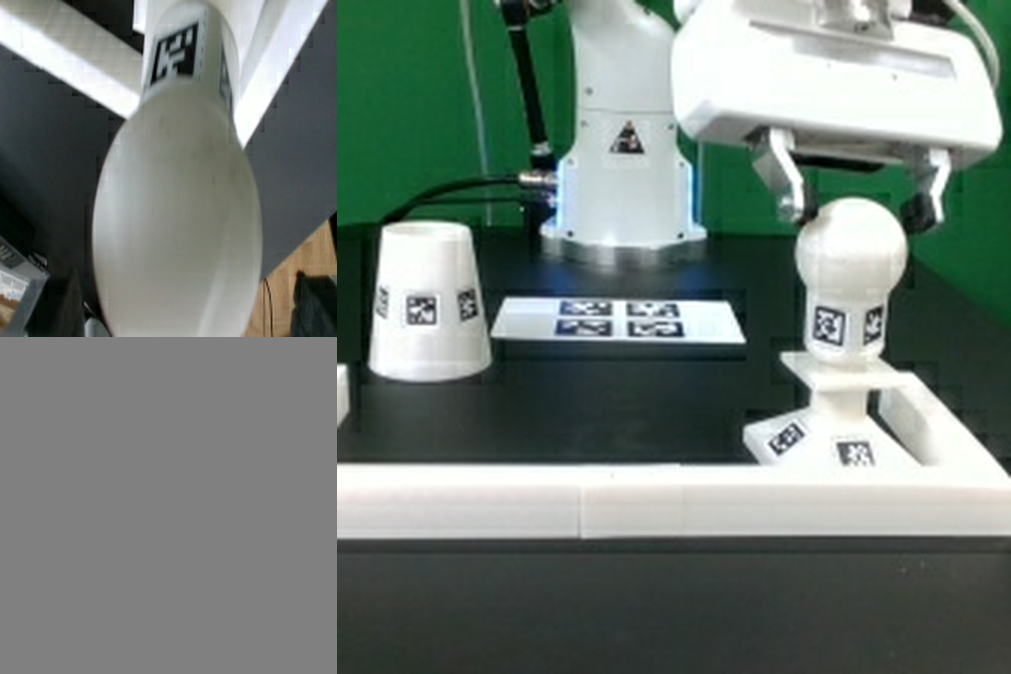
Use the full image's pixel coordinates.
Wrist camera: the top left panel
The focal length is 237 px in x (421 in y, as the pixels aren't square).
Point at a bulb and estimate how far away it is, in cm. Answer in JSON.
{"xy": [173, 196], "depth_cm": 6.7}
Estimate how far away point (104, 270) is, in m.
0.074
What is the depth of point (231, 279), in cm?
6.7
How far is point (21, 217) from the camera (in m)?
0.366
